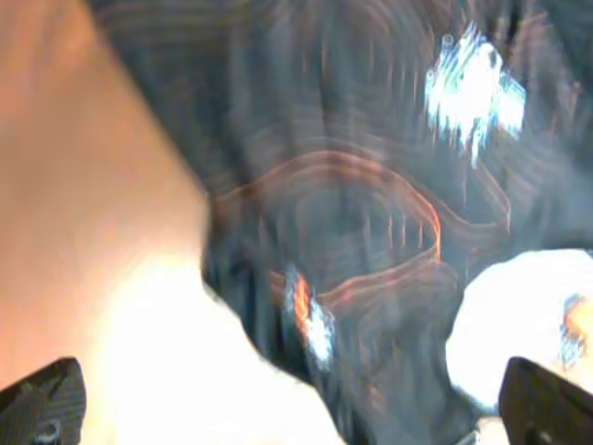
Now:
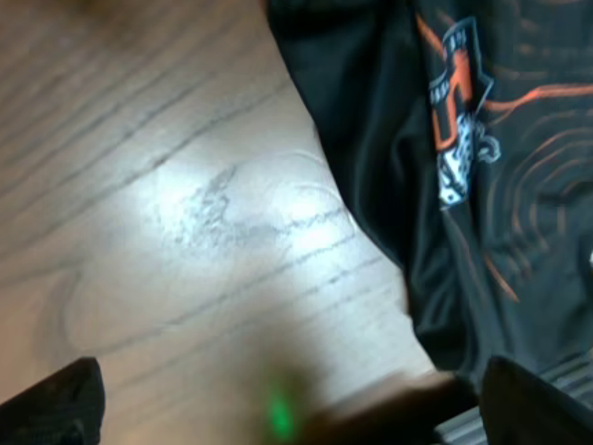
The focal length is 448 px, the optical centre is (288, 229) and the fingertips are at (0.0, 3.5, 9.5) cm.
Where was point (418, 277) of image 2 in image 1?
[324, 400]
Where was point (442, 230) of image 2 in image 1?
[325, 368]
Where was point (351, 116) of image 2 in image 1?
[249, 312]
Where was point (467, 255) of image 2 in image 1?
[347, 381]
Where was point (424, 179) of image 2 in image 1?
[303, 339]
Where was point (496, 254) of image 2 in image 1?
[368, 376]
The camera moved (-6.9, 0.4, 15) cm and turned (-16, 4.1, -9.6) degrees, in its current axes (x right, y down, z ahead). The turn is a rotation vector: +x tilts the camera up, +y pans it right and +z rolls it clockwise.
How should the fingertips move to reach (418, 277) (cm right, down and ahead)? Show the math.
Match in image 1: (324, 400)
Lens distortion: small
Corrected for the turn = (324, 400) rotated by (16, -4.1, 9.6) degrees = (274, 268)
Shift in x = 274 − 418 = -144 px
Pixels from centre = 274 − 288 = -14 px
Depth = (focal length × move right − pixels from centre × move ahead) ÷ shift = (448 × (-6.9) − (-14) × 15) ÷ (-144) = (-3091.2 − (-210)) ÷ (-144) = -2881.2 ÷ (-144) = 20.0 cm
Right of the camera = (x − centre x) × depth ÷ focal length = (418 − 288) × 20.0 ÷ 448 = 5.8 cm
Down from the camera = (y − centre y) × depth ÷ focal length = (277 − 229) × 20.0 ÷ 448 = 2.1 cm
From the fingertips = (right, down, depth) − fingertips = (5.8, 2.1, 20.0) − (0.0, 3.5, 9.5) = (5.8, -1.4, 10.5) cm
Between the fingers? no
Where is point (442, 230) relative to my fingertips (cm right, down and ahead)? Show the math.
Match in image 1: (325, 368)
Lens distortion: small
Corrected for the turn = (325, 368) rotated by (16, -4.1, 9.6) degrees = (279, 240)
Shift in x = 279 − 442 = -163 px
Pixels from centre = 279 − 288 = -9 px
Depth = (focal length × move right − pixels from centre × move ahead) ÷ shift = (448 × (-6.9) − (-9) × 15) ÷ (-163) = (-3091.2 − (-135)) ÷ (-163) = -2956.2 ÷ (-163) = 18.1 cm
Right of the camera = (x − centre x) × depth ÷ focal length = (442 − 288) × 18.1 ÷ 448 = 6.2 cm
Down from the camera = (y − centre y) × depth ÷ focal length = (230 − 229) × 18.1 ÷ 448 = 0.0 cm
From the fingertips = (right, down, depth) − fingertips = (6.2, 0.0, 18.1) − (0.0, 3.5, 9.5) = (6.2, -3.5, 8.6) cm
Between the fingers? no
